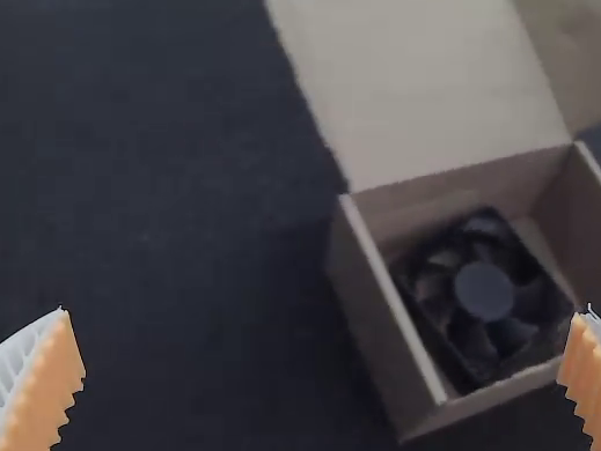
The camera is separated from the spot at column 417, row 43 by 0.37m.
The camera is separated from the spot at column 536, row 393 by 0.39m.
The camera is separated from the spot at column 227, row 9 by 0.56m.
